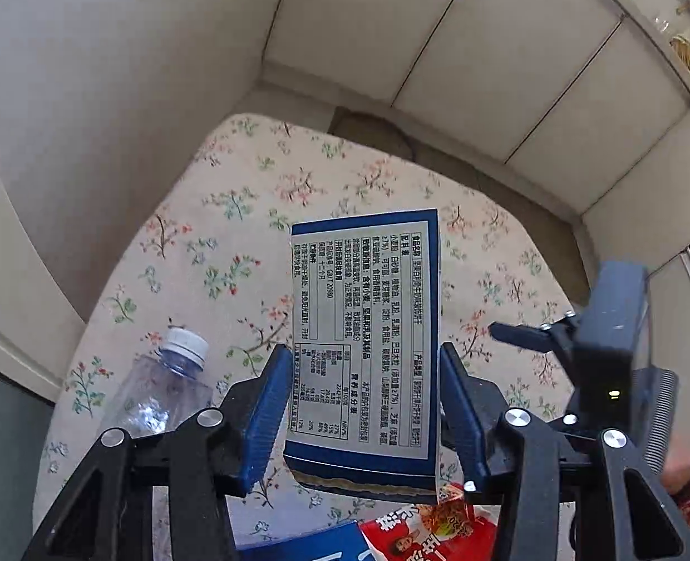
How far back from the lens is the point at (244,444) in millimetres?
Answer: 74
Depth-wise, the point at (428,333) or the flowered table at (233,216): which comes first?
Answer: point at (428,333)
